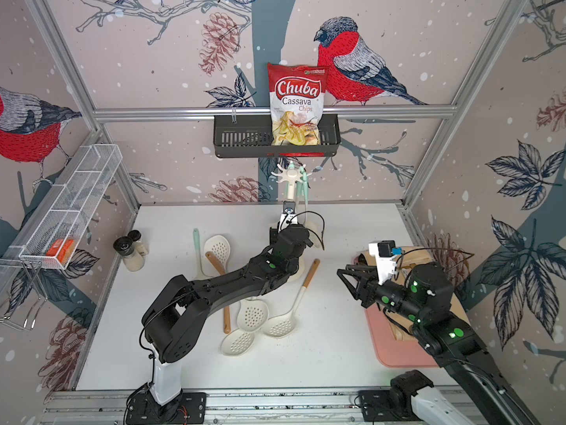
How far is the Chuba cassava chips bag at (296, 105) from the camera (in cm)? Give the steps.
Edges: (296, 65), (296, 145)
True size ≈ 23.0 cm
Size in the image = 145 - 65 = 80 px
Focal length ≈ 290 px
Distance = focal length × true size / size in the image = 290 × 23.0 / 80 = 83.4 cm
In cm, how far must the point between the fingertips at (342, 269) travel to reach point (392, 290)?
13.0
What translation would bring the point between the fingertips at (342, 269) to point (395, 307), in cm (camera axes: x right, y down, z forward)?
7.8, 6.1, -11.3
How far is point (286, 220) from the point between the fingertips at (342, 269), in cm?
18.4
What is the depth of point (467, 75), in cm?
87.0
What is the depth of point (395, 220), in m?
1.176
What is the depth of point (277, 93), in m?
0.845
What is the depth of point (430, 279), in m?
0.522
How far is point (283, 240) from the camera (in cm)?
63.9
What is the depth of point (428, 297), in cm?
52.2
